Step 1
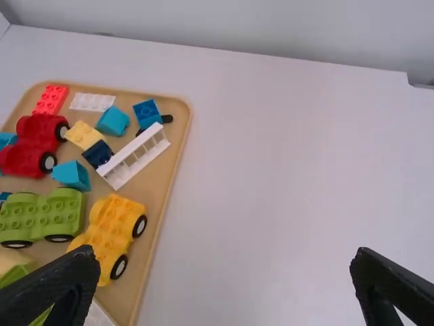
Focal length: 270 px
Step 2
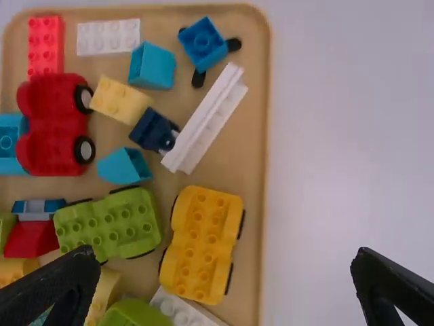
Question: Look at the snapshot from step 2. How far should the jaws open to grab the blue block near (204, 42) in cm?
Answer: The physical width of the blue block near (204, 42) comes out to 3.2 centimetres.

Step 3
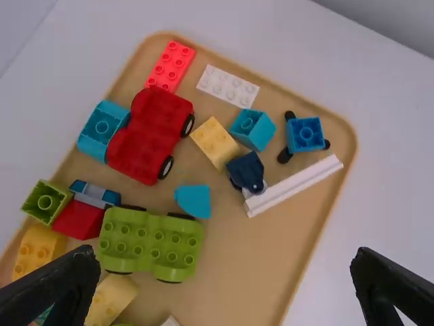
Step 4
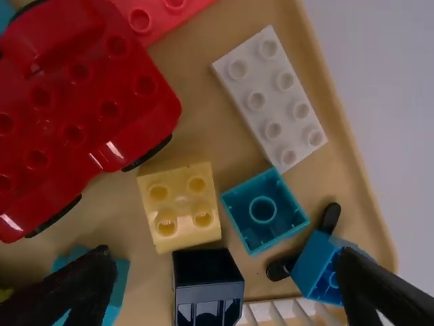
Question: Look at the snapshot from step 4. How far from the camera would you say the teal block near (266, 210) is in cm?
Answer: In camera coordinates, the teal block near (266, 210) has a depth of 13.4 centimetres.

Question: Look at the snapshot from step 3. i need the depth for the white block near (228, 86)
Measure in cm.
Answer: The camera depth at the white block near (228, 86) is 29.4 centimetres.

